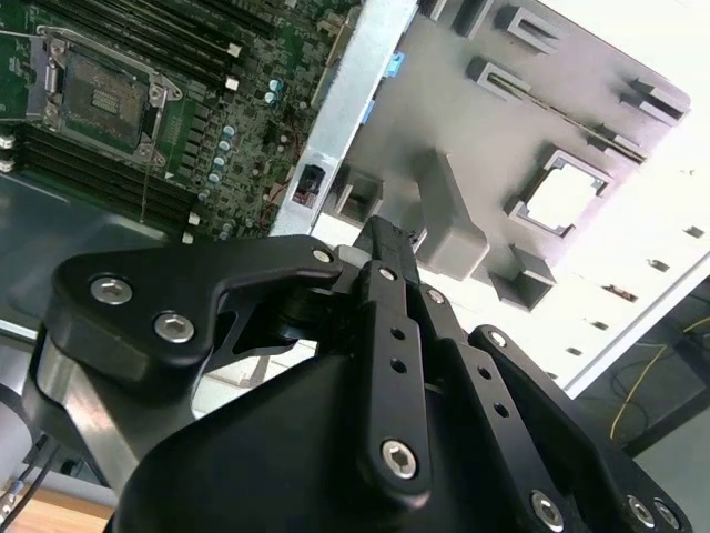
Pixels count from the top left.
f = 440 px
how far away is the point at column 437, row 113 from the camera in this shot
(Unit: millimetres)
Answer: 333 millimetres.
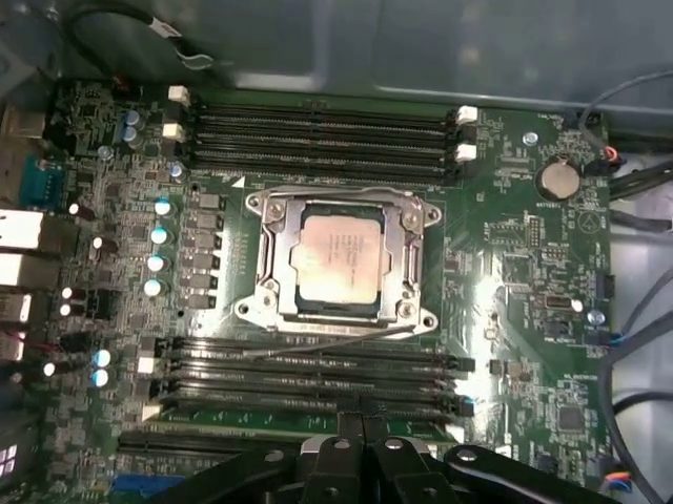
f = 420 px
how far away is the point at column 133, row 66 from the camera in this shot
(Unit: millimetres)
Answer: 216 millimetres.
